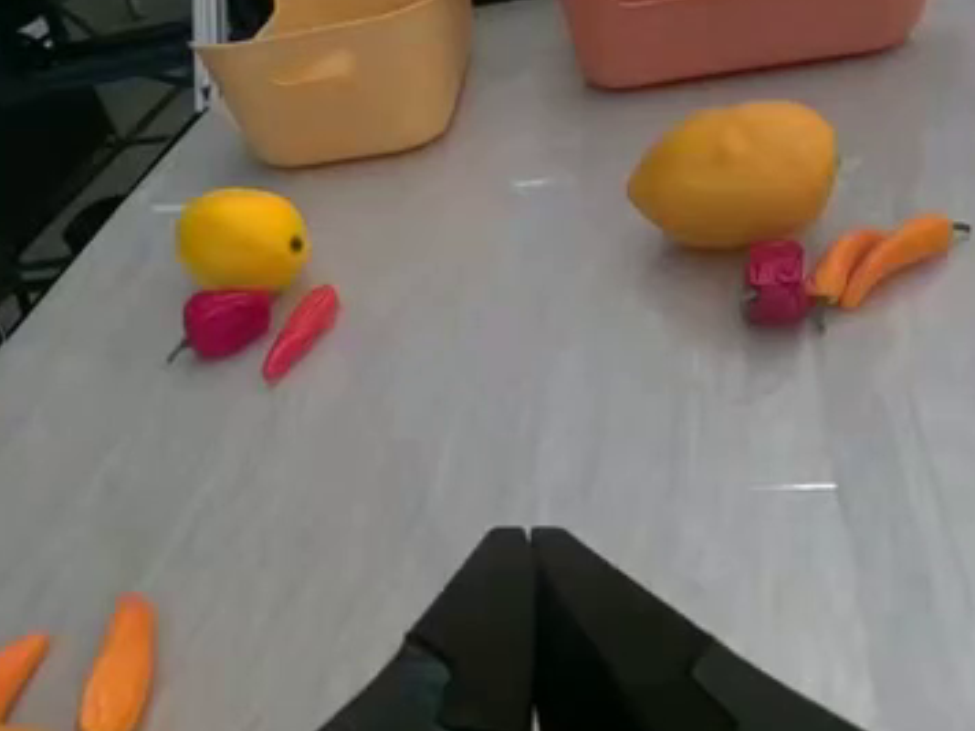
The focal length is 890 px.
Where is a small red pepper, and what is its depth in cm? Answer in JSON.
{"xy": [313, 318], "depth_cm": 38.0}
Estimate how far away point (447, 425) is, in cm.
32.2
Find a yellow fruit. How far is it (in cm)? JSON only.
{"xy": [732, 176], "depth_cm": 32.5}
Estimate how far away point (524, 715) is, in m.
0.064
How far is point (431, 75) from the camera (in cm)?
47.5
